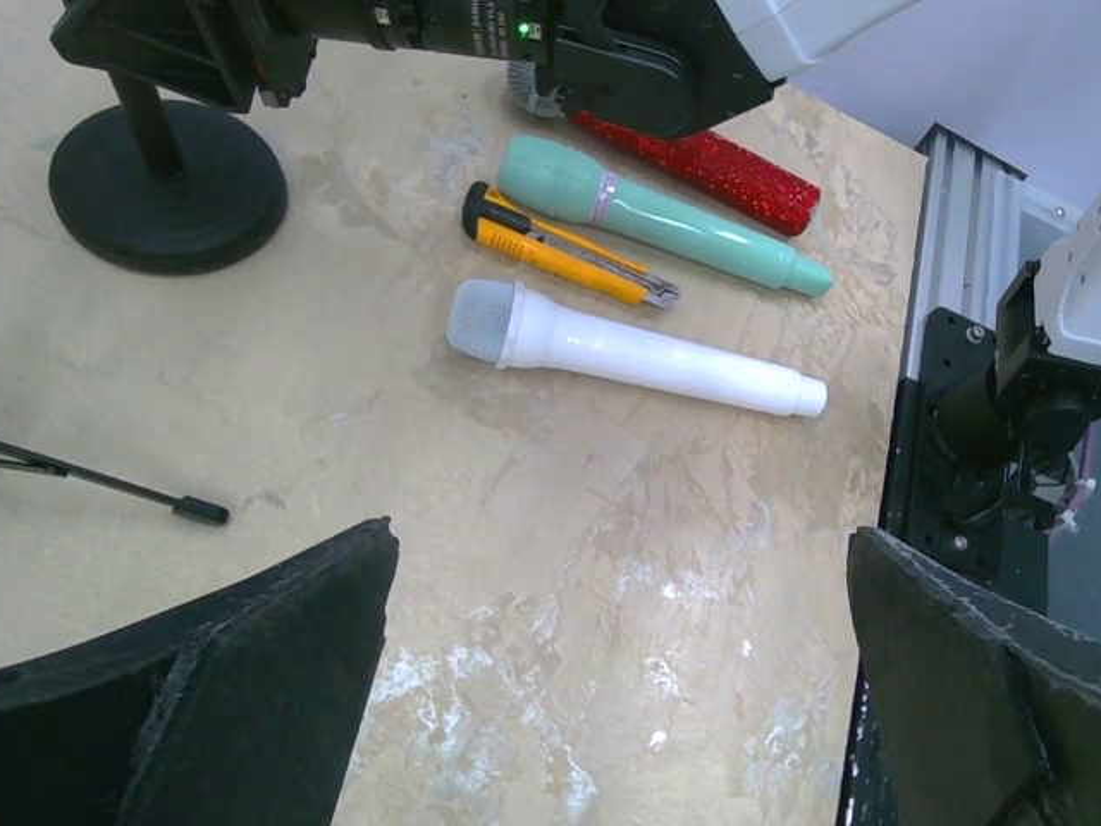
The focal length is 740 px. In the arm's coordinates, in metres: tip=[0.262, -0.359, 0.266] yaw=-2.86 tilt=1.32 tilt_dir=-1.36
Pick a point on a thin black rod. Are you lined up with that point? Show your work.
Thin black rod: at (141, 102)
Going straight down, the gripper lands at: (496, 690)
Gap right in the image: about -0.200 m
Gap up in the image: about 0.245 m
Image right, in the arm's axes = (cos(yaw), sin(yaw)) = (cos(-2.86), sin(-2.86)) = (-0.961, -0.278)
Image up, in the arm's axes = (-sin(yaw), cos(yaw)) = (0.278, -0.961)
Move = gap right * image right + gap up * image up = -0.200 * (-0.961, -0.278) + 0.245 * (0.278, -0.961) = (0.260, -0.180) m
Target = tip + move = (0.262, -0.359) + (0.260, -0.180) = (0.522, -0.539) m
Length of the move = sqrt(0.260^2 + (-0.180)^2) = 0.316 m
Lined up (within 0.02 m)? 0.316 >= 0.02, so no
